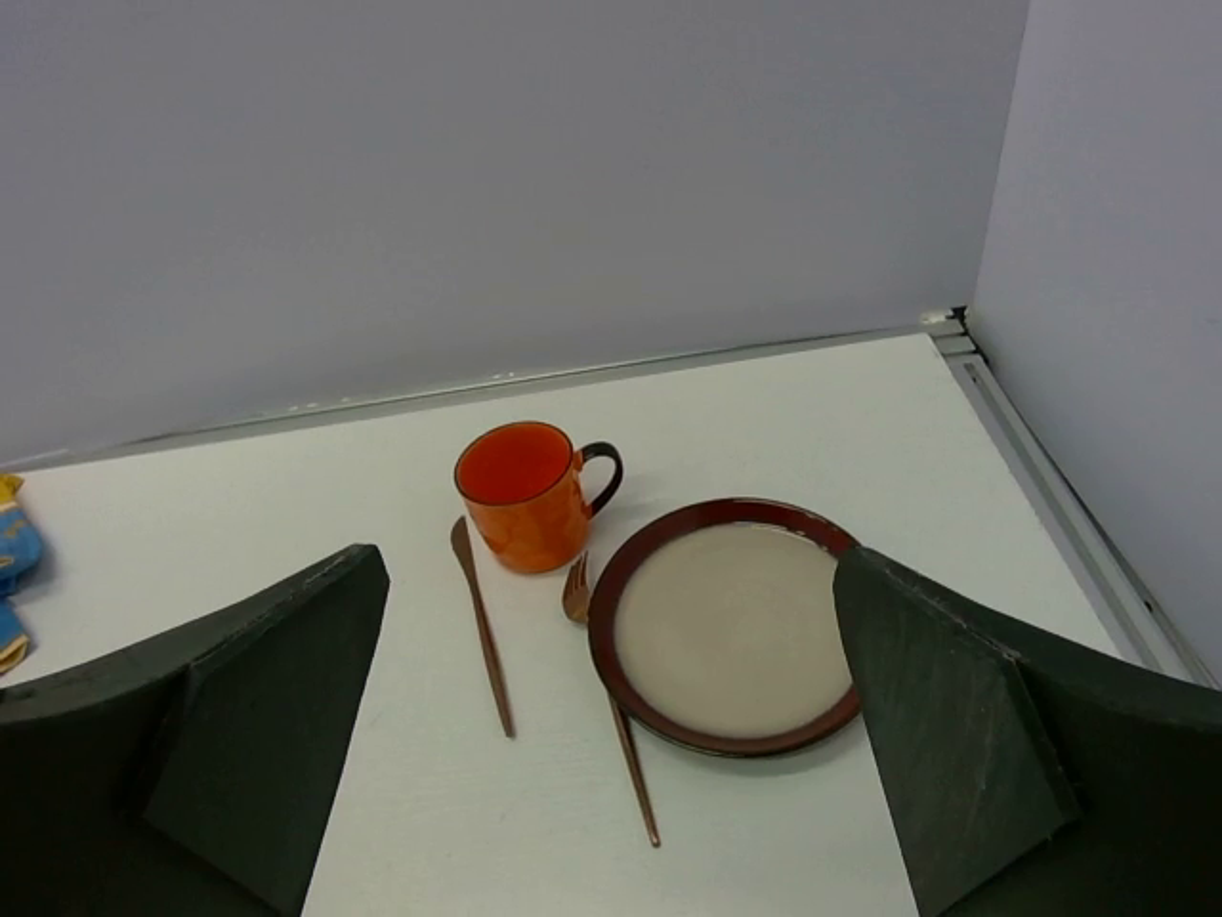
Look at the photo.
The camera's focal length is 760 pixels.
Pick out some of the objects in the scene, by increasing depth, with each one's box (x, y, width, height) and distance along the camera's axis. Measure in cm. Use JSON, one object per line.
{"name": "white plate brown rim", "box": [588, 499, 271, 258], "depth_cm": 51.7}
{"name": "wooden fork", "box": [561, 552, 100, 296], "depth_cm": 54.6}
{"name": "orange mug", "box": [454, 422, 168, 151], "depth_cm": 59.2}

